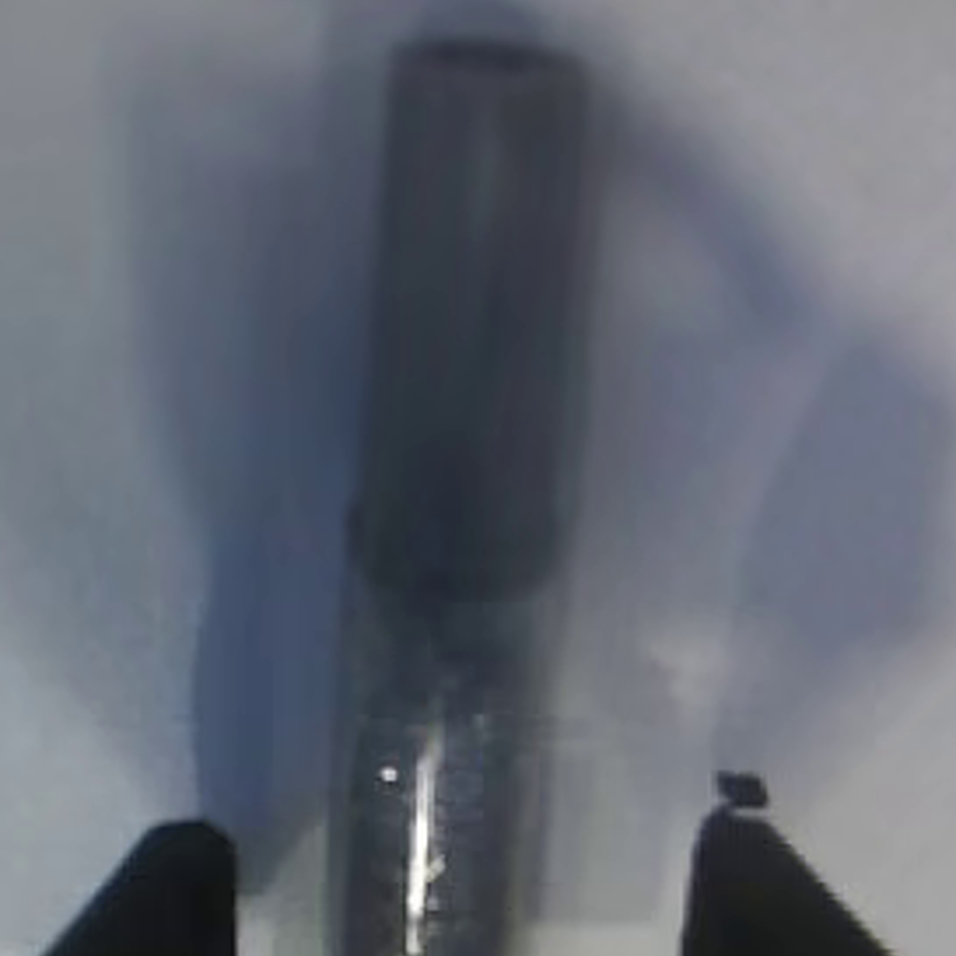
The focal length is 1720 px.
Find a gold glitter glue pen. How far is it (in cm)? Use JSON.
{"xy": [485, 162], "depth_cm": 9.8}
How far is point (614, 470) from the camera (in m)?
0.116
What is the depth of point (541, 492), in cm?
10.7
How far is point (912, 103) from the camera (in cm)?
10.8
